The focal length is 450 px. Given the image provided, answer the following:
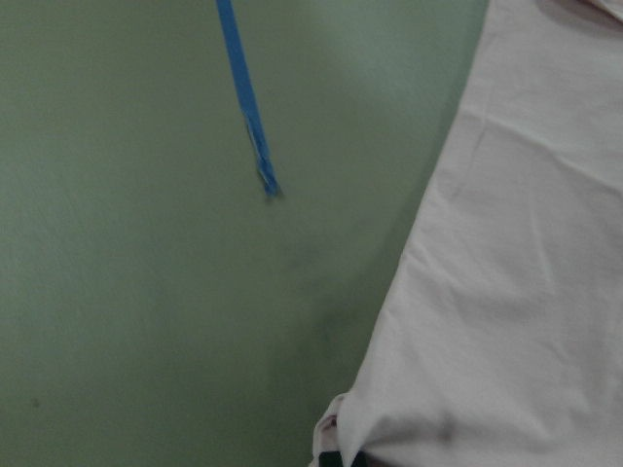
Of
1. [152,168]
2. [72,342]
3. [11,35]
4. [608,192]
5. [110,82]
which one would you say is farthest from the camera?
[11,35]

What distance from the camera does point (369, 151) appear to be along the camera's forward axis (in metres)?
0.238

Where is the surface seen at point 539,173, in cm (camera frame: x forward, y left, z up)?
(22.4, -11.3, 3.1)

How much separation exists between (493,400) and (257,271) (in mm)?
120

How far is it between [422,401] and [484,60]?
0.178 m

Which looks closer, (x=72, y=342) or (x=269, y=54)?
(x=72, y=342)

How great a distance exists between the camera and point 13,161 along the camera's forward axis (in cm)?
28.4

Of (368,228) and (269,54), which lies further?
(269,54)

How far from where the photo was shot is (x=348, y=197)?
231 millimetres

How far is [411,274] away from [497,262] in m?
0.042

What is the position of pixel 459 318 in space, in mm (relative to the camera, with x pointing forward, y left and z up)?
(200, -65, -36)

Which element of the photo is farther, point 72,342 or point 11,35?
point 11,35

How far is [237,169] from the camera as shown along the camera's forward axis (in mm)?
250

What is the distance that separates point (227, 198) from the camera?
24.5 cm

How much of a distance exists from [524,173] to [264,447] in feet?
0.588

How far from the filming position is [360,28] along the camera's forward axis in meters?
0.265

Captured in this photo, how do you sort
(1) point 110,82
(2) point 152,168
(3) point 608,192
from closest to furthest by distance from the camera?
(3) point 608,192 → (2) point 152,168 → (1) point 110,82

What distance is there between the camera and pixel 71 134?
11.10 inches

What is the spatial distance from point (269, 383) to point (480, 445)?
0.093 metres

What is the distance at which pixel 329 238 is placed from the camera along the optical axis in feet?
0.742

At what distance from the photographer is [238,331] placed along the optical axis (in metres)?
0.220

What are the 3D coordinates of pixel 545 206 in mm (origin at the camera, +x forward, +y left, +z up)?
(219, -113, 14)

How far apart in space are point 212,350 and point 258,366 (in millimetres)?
25
